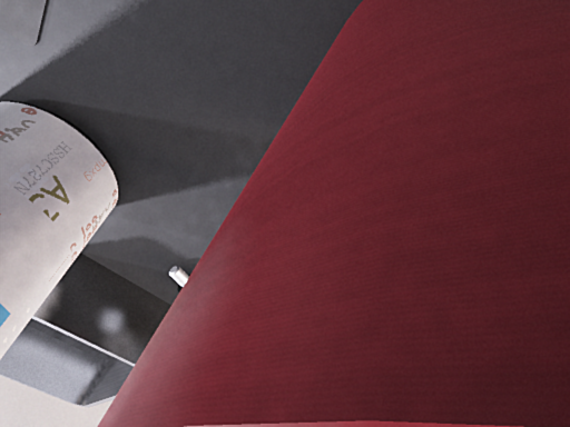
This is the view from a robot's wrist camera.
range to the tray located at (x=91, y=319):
17.4 centimetres
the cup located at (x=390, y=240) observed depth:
1.3 centimetres
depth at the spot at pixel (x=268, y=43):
9.6 centimetres
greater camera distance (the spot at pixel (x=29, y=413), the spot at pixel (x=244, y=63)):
the spot at pixel (x=29, y=413)
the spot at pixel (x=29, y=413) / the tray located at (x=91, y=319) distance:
48.0 centimetres
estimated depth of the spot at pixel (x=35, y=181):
10.6 centimetres
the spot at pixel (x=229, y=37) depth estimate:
9.7 centimetres
